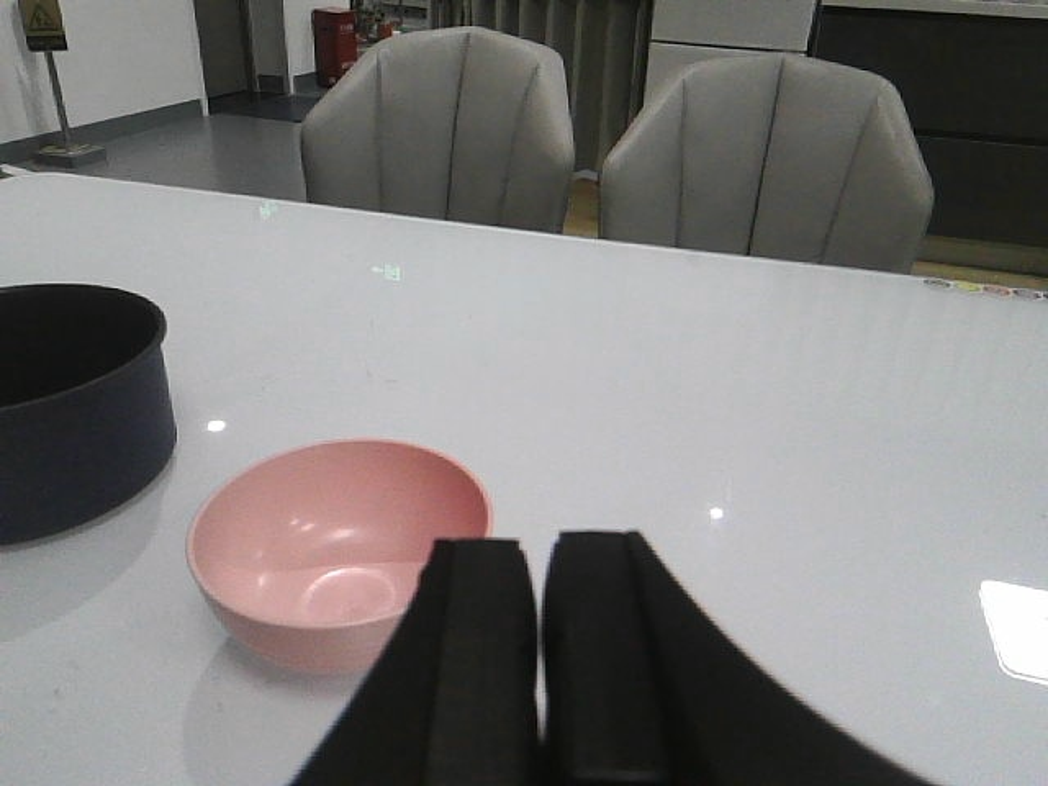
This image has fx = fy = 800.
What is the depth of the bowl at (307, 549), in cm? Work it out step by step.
Physical span ≈ 13.1 cm
Opposite edges: (237, 640), (412, 445)
Apparent span = √((412 - 237)² + (640 - 445)²) = 262 px
Distance = focal length · physical span / apparent span = 800 · 13.1 / 262 = 40.0 cm
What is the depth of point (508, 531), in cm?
46.0
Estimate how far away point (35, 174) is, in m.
1.068
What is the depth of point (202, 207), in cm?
97.8
